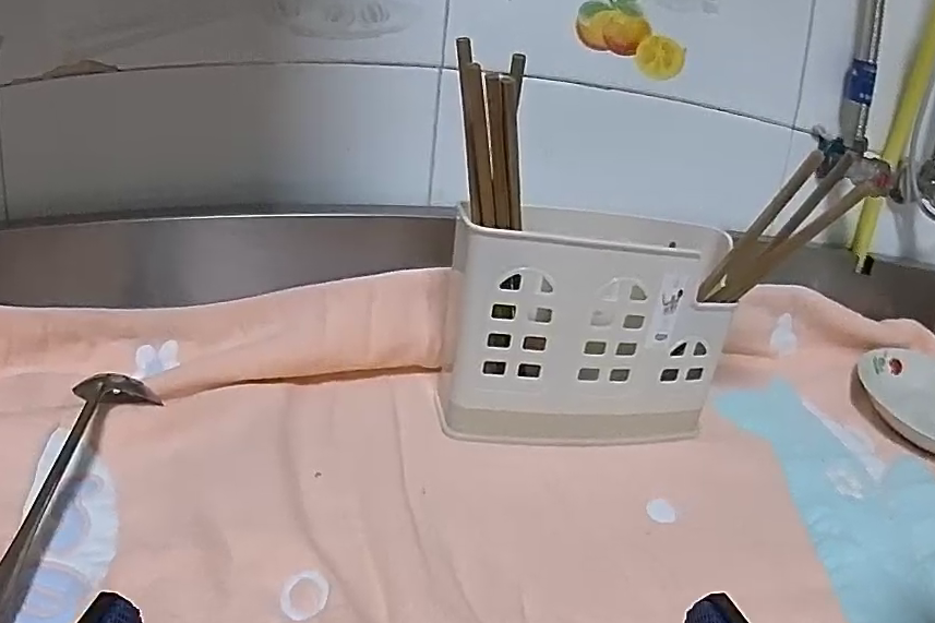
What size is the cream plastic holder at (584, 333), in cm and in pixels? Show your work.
Physical span ≈ 15.4 cm
Opposite edges: (576, 443), (601, 214)
Span in pixels = sqrt((601 - 576)^2 + (443 - 214)^2) = 230 px
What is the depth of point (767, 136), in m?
0.501
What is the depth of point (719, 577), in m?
0.339
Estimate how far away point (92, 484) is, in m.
0.363
